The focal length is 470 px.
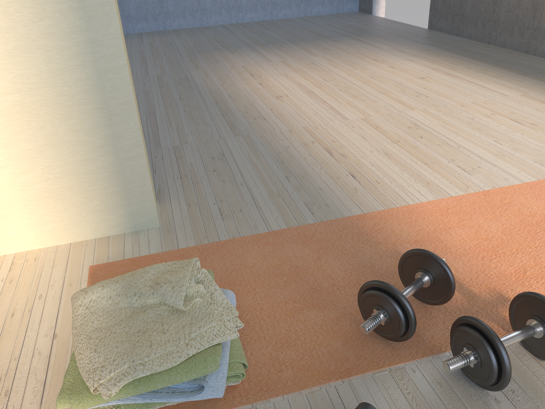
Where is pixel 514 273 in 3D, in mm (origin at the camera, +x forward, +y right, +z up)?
(1472, 756, -215)

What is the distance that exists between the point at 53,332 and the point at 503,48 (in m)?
4.35

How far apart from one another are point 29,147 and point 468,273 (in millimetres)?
1493

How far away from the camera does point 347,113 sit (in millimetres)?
2926

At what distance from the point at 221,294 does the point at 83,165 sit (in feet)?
2.56

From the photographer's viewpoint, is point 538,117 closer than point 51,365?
No

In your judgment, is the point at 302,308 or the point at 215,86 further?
the point at 215,86

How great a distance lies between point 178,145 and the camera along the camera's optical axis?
2.60 meters

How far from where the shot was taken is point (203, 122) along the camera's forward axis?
9.60ft

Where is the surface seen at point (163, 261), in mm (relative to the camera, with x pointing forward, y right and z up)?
(1636, -377, -196)

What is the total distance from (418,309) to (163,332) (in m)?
0.72

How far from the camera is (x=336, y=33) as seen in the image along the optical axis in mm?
5412

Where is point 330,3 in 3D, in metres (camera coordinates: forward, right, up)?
(6.82, 0.83, 2.90)

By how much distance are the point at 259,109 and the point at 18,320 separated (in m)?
2.04

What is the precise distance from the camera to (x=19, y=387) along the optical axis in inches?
46.8

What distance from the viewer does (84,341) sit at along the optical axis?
110cm

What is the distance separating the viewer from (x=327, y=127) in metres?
2.72

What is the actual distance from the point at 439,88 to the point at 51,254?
2694mm

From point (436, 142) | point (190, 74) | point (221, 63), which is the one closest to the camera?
point (436, 142)

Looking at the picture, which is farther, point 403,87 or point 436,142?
point 403,87

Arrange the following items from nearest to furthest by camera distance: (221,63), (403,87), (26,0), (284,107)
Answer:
(26,0), (284,107), (403,87), (221,63)

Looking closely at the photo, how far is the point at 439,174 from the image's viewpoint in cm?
211

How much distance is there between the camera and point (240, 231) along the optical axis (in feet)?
5.84
